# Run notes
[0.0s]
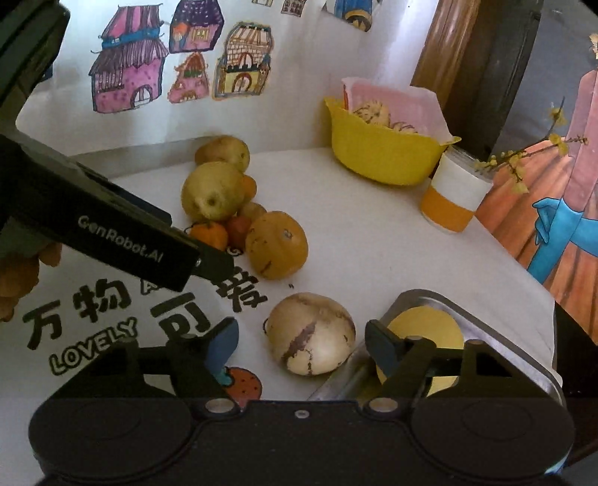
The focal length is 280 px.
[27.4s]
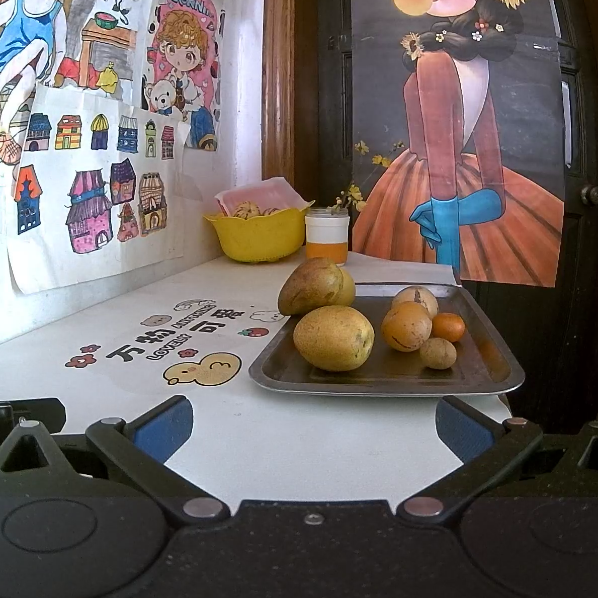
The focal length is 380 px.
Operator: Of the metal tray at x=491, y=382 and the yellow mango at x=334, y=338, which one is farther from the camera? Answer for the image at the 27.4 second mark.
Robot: The yellow mango.
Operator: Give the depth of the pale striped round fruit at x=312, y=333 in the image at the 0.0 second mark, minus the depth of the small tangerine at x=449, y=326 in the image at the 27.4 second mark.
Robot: -8 in.
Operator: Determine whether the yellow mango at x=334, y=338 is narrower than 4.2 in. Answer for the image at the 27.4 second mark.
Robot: Yes.
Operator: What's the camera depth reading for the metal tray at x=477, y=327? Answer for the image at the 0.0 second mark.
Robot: 8 in.
